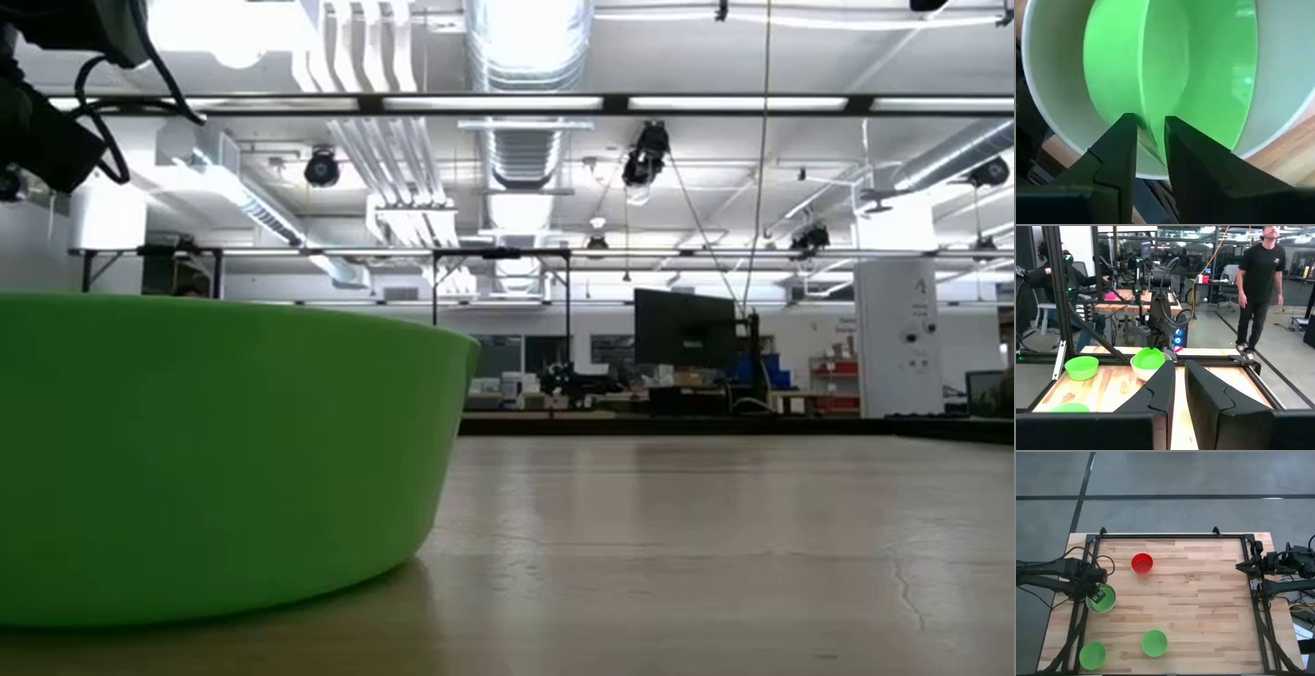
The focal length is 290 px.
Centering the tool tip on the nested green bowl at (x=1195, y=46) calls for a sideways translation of 0.04 metres to the right.
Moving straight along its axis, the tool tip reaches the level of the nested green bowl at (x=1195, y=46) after 0.09 metres.
